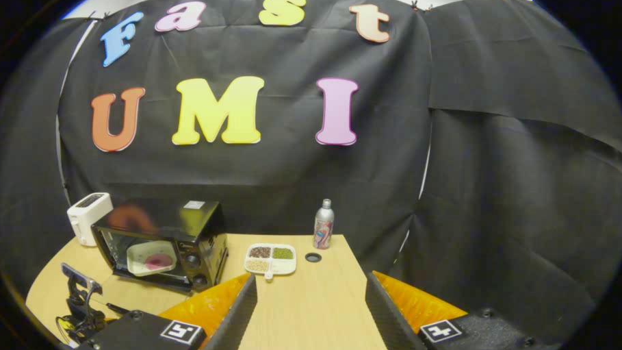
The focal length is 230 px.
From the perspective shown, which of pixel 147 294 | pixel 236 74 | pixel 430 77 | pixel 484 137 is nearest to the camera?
pixel 147 294

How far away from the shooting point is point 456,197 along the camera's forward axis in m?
0.773

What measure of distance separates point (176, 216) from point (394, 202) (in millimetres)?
914

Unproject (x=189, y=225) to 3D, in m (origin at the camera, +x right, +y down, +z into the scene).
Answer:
(-0.292, 0.133, 0.463)

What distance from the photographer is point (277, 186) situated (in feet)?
2.853

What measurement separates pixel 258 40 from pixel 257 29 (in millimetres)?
77

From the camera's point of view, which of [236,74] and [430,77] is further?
[430,77]

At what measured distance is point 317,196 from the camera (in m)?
0.914

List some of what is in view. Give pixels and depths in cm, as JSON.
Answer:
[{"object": "light tray", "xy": [150, 257], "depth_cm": 45.3}]

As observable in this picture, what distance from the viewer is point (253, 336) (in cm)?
33.7

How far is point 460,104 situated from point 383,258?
0.951m

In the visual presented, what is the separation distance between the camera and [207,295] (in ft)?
0.330

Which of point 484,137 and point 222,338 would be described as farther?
point 484,137

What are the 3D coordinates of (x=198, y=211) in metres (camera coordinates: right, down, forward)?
(-0.310, 0.110, 0.542)

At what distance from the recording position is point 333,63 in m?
0.842

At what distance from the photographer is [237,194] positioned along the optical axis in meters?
0.836

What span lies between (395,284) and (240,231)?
0.845 metres

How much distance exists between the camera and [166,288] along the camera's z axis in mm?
440
